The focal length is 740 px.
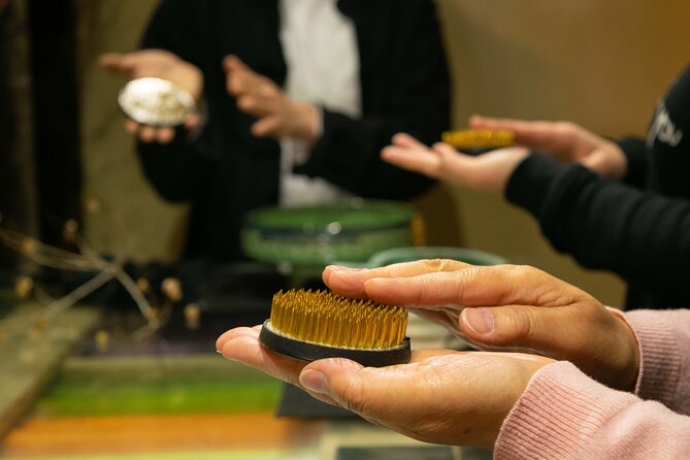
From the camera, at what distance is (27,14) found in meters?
1.53

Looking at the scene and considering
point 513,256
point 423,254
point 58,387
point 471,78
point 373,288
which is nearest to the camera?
point 373,288

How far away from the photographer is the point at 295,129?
1255 mm

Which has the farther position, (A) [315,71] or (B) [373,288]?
(A) [315,71]

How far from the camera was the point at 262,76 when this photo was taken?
4.77ft

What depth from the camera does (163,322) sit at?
3.15 ft

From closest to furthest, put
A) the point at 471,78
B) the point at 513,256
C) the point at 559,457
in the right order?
the point at 559,457 → the point at 513,256 → the point at 471,78

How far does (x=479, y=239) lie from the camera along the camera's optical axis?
1642 millimetres

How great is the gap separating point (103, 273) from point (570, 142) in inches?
26.4

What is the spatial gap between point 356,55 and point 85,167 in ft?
2.20

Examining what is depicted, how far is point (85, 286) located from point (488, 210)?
92 centimetres

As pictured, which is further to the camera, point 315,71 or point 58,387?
point 315,71

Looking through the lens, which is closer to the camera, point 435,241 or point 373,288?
point 373,288

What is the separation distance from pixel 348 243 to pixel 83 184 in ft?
2.99

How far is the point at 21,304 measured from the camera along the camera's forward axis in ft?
3.35

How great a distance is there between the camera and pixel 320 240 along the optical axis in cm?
99

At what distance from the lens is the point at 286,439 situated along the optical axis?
63cm

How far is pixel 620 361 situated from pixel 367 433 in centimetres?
23

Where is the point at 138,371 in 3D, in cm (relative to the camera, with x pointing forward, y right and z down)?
(79, -22, 15)

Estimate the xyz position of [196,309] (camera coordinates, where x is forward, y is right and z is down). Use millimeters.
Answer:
(972, -194, 104)

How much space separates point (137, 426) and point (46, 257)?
668 mm

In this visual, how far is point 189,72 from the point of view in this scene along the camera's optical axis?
3.60 feet

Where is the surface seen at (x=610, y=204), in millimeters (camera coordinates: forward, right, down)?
(760, 271, -26)
